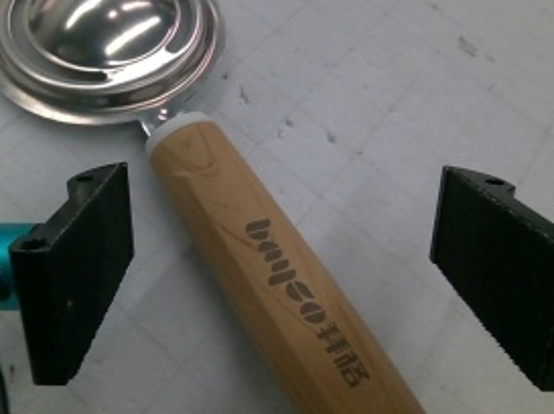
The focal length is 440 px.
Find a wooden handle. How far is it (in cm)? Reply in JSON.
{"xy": [339, 378], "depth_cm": 8.7}
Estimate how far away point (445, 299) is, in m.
0.12
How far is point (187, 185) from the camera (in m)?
0.11
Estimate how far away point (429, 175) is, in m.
0.14
